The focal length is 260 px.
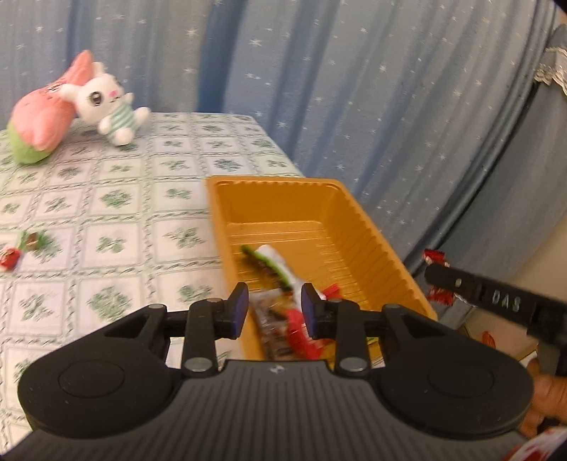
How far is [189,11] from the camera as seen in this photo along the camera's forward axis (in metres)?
0.45

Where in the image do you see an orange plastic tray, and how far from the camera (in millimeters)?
[220,213], 287 millimeters

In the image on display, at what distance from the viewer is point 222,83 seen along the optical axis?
67.8 cm

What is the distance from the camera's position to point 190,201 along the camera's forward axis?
1.233ft

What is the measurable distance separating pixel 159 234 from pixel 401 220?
3.581 feet

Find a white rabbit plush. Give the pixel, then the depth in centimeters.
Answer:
(106, 103), 37.4 centimeters

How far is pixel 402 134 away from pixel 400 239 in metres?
0.51

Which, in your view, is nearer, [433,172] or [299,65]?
[299,65]

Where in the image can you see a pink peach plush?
(39, 121)

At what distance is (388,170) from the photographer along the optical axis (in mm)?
1010

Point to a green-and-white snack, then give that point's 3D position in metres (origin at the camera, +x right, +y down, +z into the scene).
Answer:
(273, 262), at (-0.003, 0.043, 0.295)

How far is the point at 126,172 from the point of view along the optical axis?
1.266 ft

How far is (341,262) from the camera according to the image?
367 millimetres

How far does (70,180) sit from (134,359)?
0.43m

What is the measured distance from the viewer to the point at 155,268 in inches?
11.04

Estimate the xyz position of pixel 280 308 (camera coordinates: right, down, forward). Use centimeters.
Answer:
(0.4, 8.0, 24.5)

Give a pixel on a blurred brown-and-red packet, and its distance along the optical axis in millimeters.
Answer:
[276, 323], 245 millimeters

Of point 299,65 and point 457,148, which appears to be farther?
point 457,148

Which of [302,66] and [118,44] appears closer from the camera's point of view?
[118,44]

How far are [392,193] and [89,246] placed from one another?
1.11 m

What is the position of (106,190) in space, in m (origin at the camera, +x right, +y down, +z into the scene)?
(-0.260, -0.051, 0.344)

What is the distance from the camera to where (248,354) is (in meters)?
0.18

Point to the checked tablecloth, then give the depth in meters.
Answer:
[106, 199], 0.332 meters
